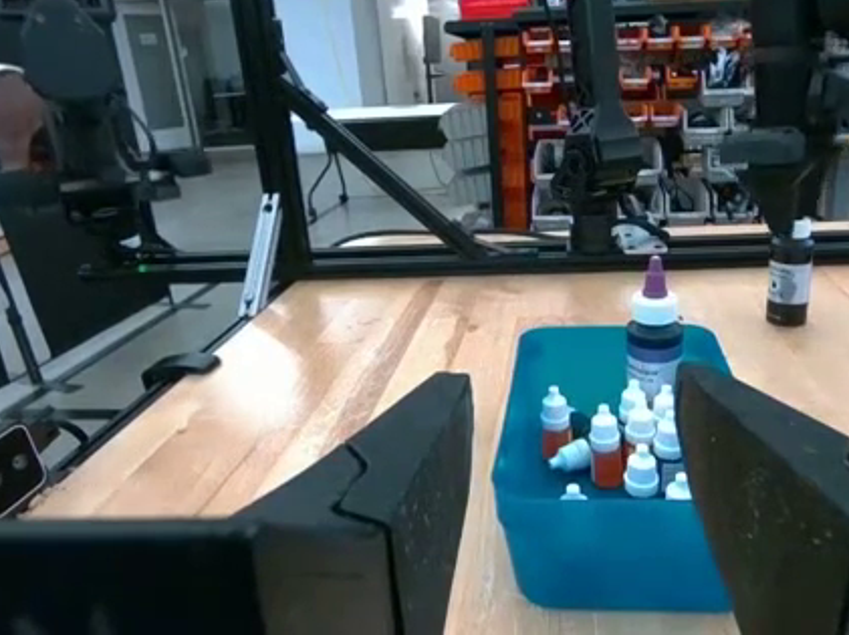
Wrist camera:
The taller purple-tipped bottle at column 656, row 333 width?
1.3 inches
